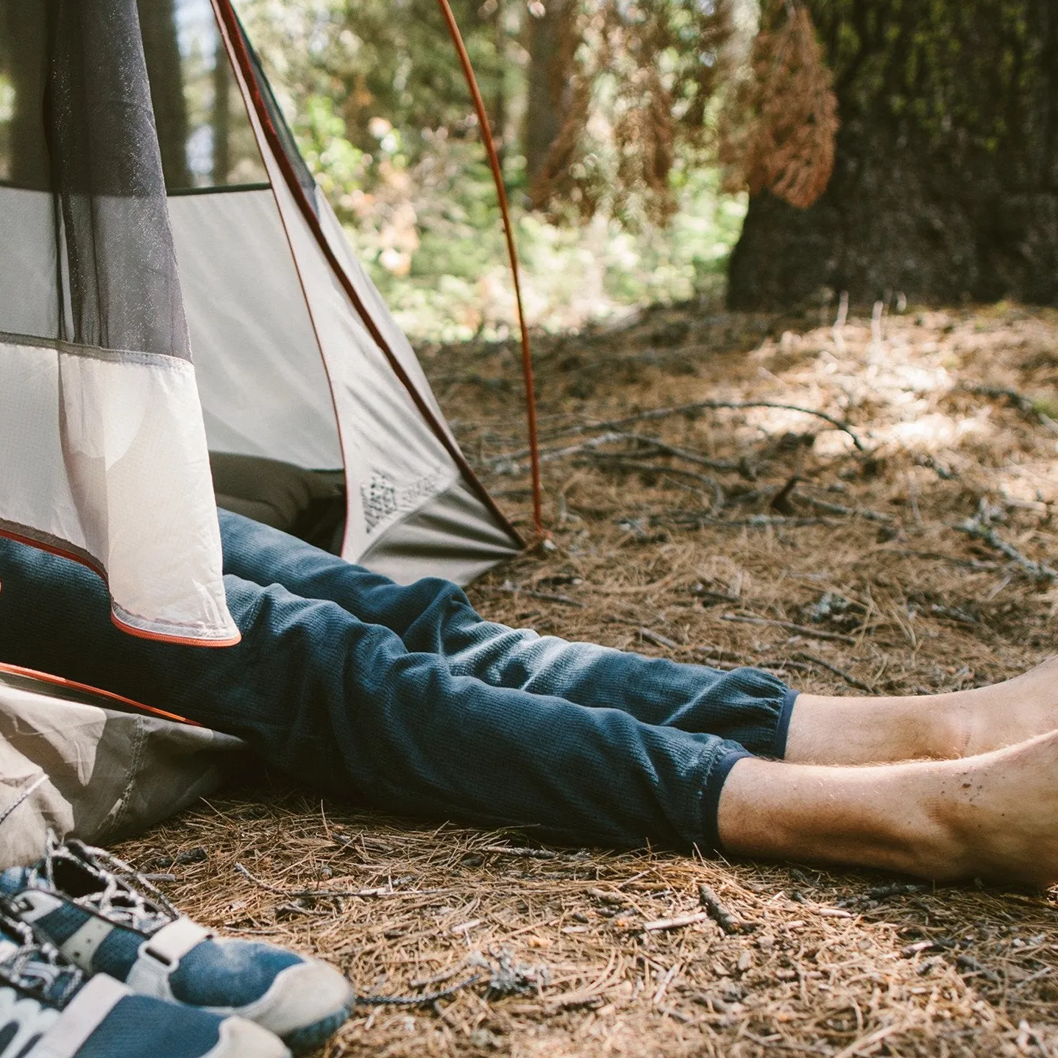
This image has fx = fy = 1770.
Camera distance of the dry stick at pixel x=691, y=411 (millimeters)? 2246 mm.
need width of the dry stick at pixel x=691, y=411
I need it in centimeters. 1.3 cm.
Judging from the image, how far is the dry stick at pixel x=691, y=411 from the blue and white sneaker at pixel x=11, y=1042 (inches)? 58.6 in.
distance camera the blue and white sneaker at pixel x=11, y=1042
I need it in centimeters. 96.7 cm.
